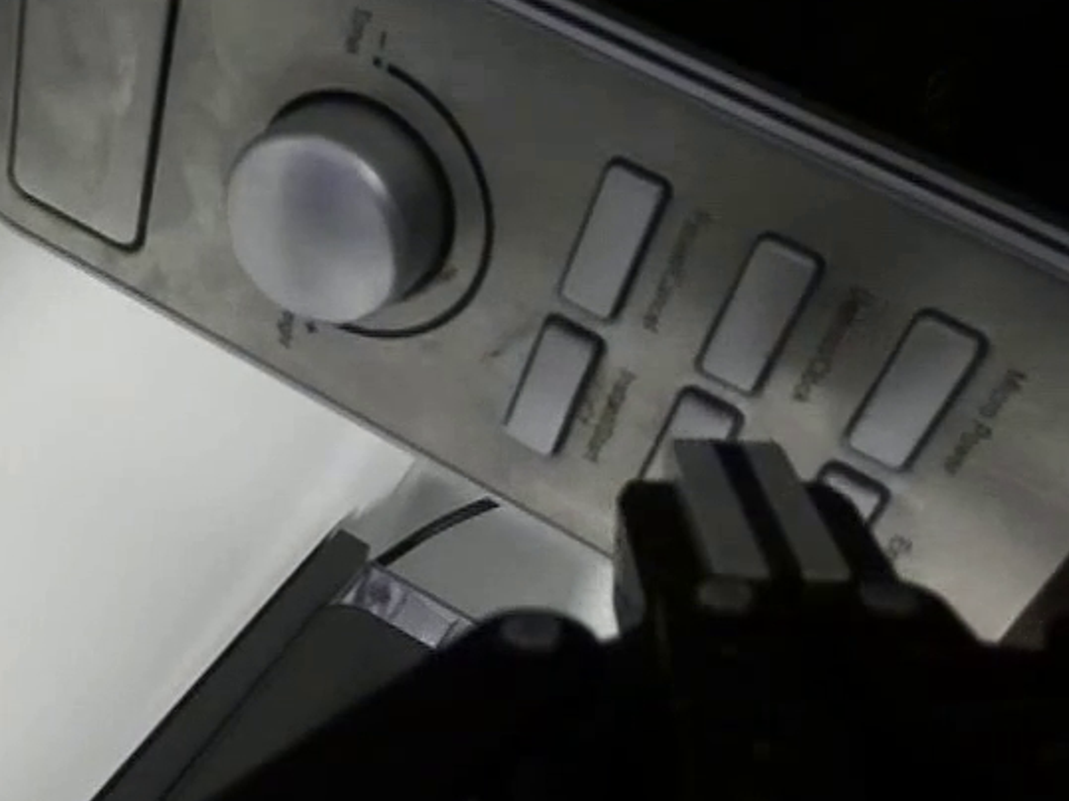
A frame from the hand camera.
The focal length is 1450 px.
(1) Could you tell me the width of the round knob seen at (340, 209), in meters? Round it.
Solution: 0.03
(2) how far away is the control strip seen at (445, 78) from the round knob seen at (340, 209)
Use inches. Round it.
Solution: 1
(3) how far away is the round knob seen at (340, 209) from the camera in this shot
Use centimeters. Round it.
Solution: 19
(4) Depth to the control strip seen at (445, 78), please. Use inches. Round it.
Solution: 7
